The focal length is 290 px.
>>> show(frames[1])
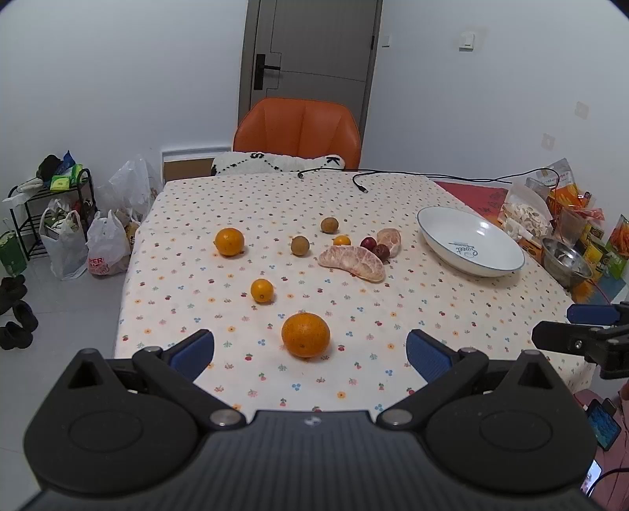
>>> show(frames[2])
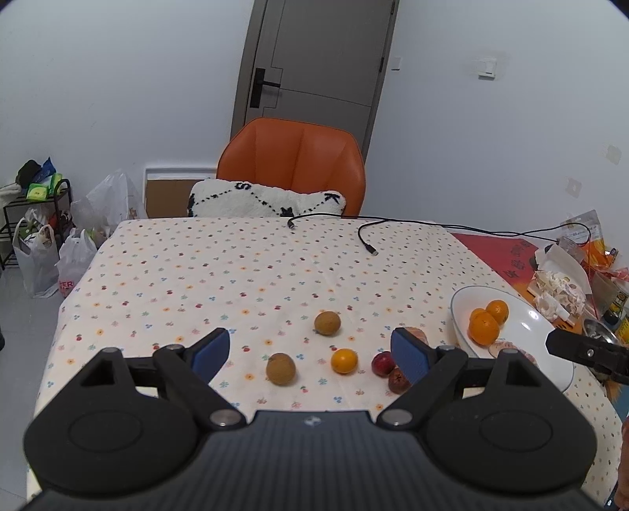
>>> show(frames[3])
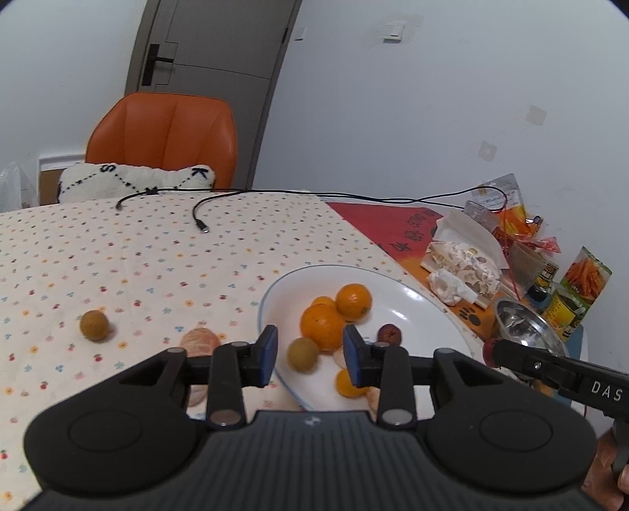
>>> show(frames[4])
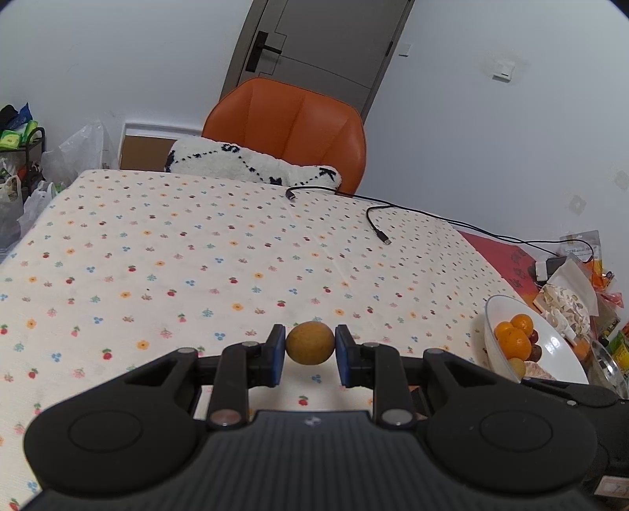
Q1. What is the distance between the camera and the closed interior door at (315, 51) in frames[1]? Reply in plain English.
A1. Depth: 149.7 cm.

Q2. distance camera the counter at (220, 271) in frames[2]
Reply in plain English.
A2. That's 36.9 cm.

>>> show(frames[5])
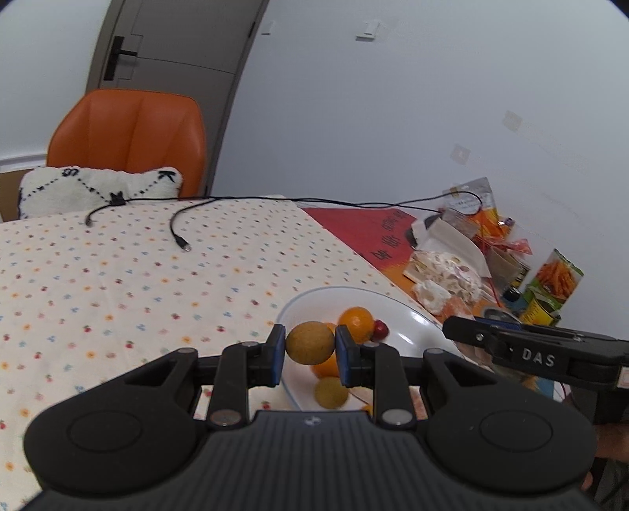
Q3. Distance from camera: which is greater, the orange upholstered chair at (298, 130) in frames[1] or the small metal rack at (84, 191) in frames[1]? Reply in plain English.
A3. The small metal rack is further.

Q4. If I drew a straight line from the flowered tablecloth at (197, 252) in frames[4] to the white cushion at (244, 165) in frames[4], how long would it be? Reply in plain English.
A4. Roughly 51.9 cm.

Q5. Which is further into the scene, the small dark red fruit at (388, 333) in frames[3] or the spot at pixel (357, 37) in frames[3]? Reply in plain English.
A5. The spot at pixel (357, 37) in frames[3], it's more distant.

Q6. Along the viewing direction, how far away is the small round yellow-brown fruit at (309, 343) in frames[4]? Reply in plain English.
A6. It's roughly 14.5 cm from the lens.

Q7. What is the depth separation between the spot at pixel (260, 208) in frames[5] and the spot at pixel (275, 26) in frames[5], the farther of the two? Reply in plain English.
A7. Close to 68.1 cm.

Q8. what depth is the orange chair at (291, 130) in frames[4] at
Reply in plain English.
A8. 81.9 cm.

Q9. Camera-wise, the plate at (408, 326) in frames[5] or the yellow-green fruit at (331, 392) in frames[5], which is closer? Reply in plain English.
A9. It looks like the yellow-green fruit is nearer.

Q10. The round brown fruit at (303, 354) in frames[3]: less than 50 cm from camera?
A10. yes

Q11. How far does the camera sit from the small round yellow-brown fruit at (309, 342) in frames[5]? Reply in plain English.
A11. That's 14.6 cm.

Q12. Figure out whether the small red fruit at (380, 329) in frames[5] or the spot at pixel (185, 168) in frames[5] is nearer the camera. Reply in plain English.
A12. The small red fruit at (380, 329) in frames[5], it seems.

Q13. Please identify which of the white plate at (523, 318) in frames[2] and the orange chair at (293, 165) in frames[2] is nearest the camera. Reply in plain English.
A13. The white plate is nearer the lens.

